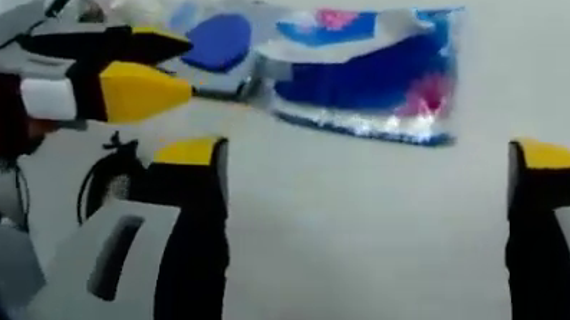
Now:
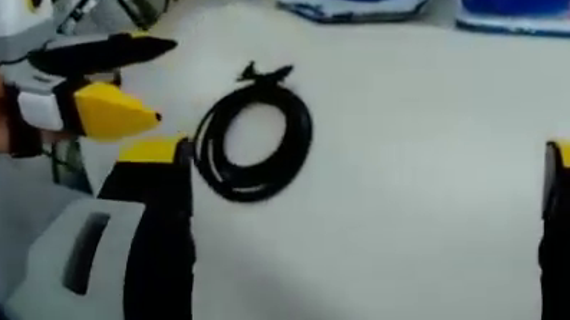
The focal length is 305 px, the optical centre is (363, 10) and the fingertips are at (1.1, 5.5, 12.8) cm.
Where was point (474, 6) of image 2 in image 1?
[290, 93]
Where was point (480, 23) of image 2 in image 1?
[295, 115]
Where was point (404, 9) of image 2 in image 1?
[229, 88]
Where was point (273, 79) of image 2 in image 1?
[130, 149]
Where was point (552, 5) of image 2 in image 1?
[379, 96]
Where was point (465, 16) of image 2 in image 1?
[281, 105]
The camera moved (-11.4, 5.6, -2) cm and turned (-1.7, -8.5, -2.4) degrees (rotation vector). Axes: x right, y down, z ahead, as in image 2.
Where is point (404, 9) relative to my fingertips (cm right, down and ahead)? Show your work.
Match in image 1: (229, 88)
Lens distortion: too large to triangulate
Depth by eye ≈ 26.8 cm
Right of the camera = (x − centre x) × depth / focal length = (404 − 363) × 26.8 / 305 = 3.6 cm
Down from the camera = (y − centre y) × depth / focal length = (9 − 10) × 26.8 / 305 = -0.1 cm
Offset = (right, down, depth) − fingertips = (3.6, -0.1, 26.8) − (1.1, 5.5, 12.8) = (2.5, -5.6, 14.0) cm
Would closing now pinch that exact spot? no
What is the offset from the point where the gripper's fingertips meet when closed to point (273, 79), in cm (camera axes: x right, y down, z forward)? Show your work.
Match in image 1: (130, 149)
Lens distortion: too large to triangulate
Depth by eye ≈ 25.3 cm
Right of the camera ≈ -7.8 cm
Down from the camera ≈ 6.1 cm
Offset = (right, down, depth) − fingertips = (-7.8, 6.1, 25.3) − (1.1, 5.5, 12.8) = (-8.9, 0.6, 12.5) cm
Would closing now pinch that exact spot? no
